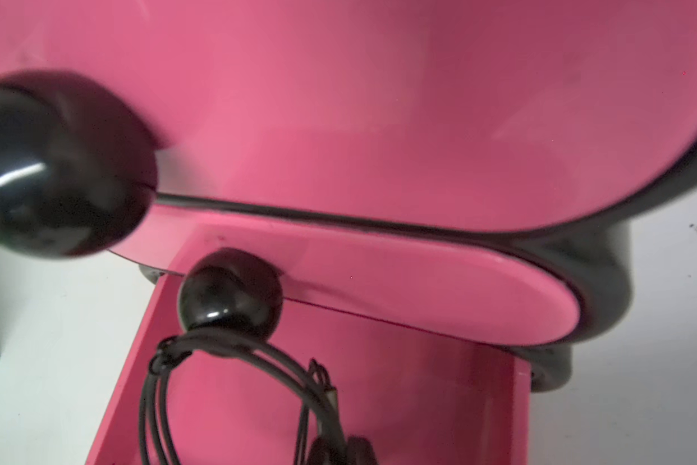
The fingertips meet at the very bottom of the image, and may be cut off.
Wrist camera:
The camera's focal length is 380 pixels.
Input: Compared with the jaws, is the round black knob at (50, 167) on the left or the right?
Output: left
